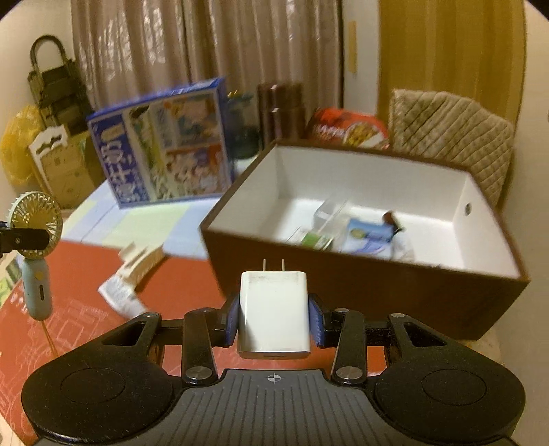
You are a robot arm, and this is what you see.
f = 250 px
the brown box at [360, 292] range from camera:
22.8 cm
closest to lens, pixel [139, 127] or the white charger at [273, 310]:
the white charger at [273, 310]
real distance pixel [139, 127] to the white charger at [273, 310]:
43.4 cm
